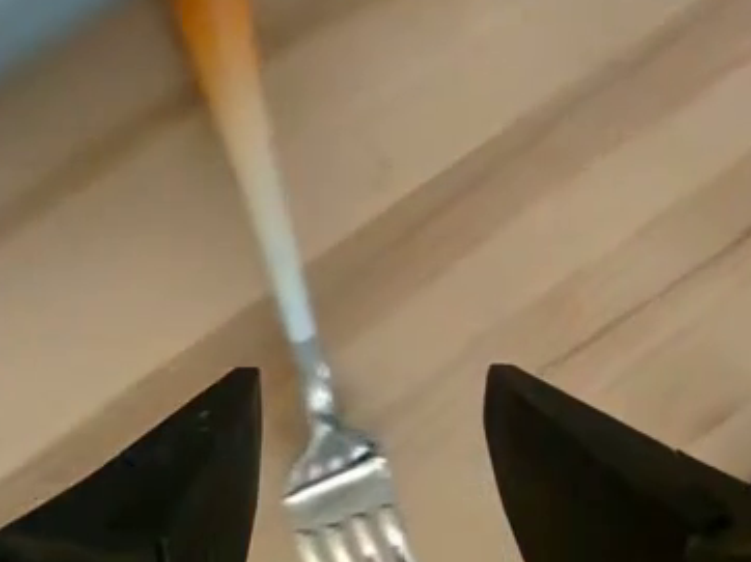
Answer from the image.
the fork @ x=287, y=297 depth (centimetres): 14.3
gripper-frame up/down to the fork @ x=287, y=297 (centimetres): up by 0.4
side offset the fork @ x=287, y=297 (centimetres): left by 1.5
